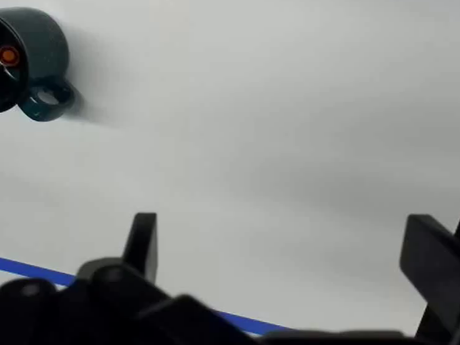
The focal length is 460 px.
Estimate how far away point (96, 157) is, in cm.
58.3
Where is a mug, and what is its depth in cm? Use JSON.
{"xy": [4, 75], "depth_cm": 52.5}
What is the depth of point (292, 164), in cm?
52.3
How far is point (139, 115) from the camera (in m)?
0.55
